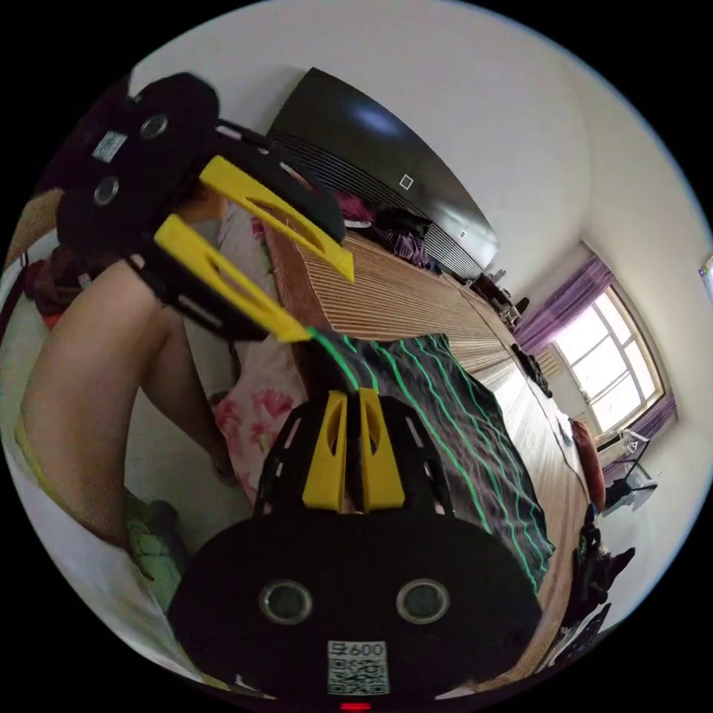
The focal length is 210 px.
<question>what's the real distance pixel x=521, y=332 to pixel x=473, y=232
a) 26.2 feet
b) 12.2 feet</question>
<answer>b)</answer>
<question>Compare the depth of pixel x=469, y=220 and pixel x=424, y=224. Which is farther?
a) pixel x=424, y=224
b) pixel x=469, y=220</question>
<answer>b)</answer>
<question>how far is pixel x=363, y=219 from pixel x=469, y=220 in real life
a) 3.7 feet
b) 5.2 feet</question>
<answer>b)</answer>
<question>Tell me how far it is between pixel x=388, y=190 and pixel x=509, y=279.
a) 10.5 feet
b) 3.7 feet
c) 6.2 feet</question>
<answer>a)</answer>
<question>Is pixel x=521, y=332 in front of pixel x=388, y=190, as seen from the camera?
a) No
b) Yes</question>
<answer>a)</answer>
